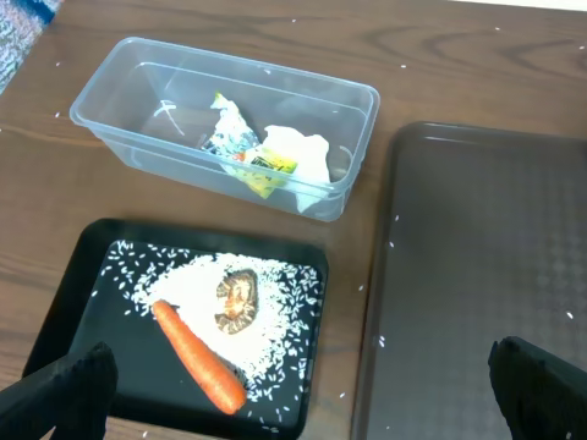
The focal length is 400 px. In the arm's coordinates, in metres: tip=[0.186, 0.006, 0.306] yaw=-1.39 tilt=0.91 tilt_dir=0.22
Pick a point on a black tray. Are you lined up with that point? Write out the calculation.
Black tray: at (81, 319)
Spot straight below the gripper: (314, 398)
Offset right in the image ≈ -0.249 m
Offset up in the image ≈ 0.073 m
Image right, in the arm's axes = (cos(yaw), sin(yaw)) = (cos(-1.39), sin(-1.39)) = (0.180, -0.984)
Image up, in the arm's axes = (-sin(yaw), cos(yaw)) = (0.984, 0.180)
Move = offset right * image right + offset up * image up = -0.249 * (0.180, -0.984) + 0.073 * (0.984, 0.180) = (0.027, 0.258) m
Goal = tip + move = (0.186, 0.006) + (0.027, 0.258) = (0.213, 0.264) m
Distance to move = sqrt(0.027^2 + 0.258^2) = 0.259 m
Lined up (within 0.02 m)? 0.259 >= 0.02, so no
